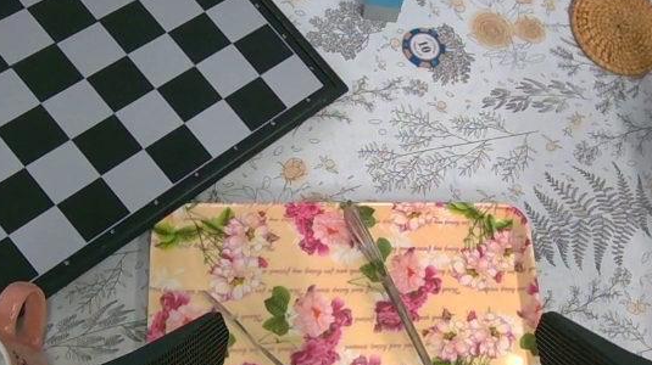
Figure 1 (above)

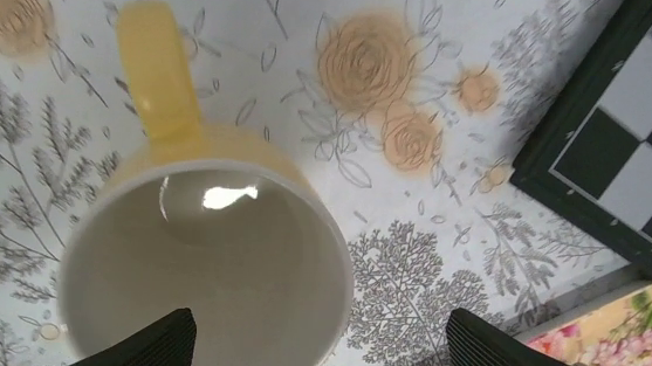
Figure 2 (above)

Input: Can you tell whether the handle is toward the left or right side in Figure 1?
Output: left
